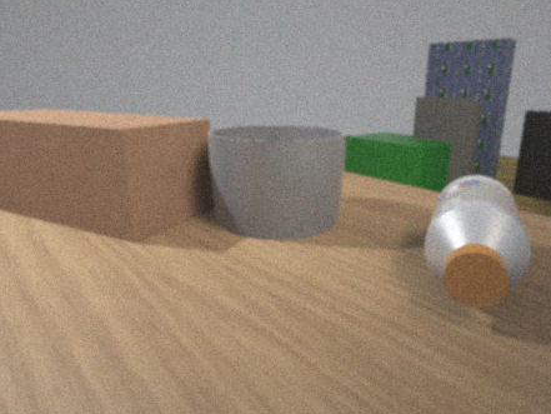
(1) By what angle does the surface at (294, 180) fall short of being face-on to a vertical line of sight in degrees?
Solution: 88 deg
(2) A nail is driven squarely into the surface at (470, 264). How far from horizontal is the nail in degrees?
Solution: 0 deg
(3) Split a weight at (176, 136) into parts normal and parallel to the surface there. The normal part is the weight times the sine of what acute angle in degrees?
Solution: 0 deg
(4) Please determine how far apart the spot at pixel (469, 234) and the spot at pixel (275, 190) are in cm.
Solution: 14.8 cm
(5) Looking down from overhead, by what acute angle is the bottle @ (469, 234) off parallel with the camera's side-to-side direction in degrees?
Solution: 64 deg
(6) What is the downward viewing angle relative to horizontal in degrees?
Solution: 17 deg
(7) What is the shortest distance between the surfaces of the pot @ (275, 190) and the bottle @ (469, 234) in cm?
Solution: 8.2 cm
